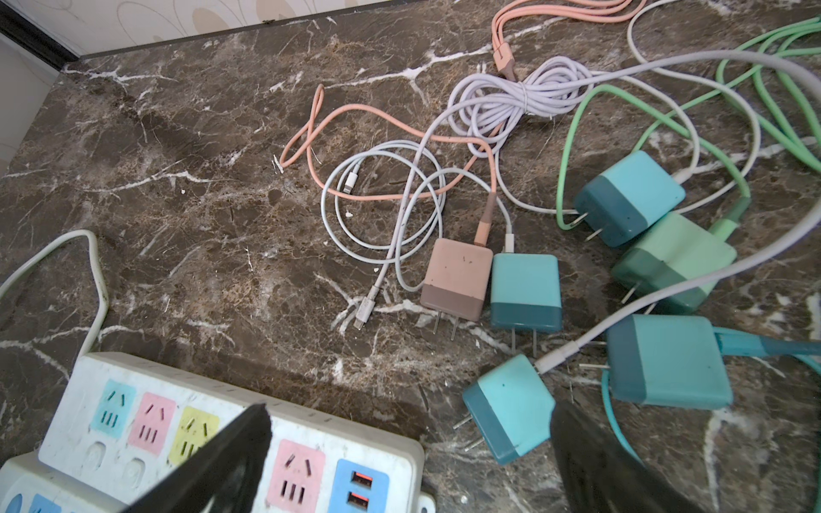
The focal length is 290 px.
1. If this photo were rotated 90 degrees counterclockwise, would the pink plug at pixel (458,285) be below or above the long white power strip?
above
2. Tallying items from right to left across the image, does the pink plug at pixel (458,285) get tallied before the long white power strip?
yes
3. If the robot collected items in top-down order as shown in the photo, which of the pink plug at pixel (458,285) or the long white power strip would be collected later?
the long white power strip
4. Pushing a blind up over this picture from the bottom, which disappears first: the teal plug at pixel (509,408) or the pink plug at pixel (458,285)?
the teal plug
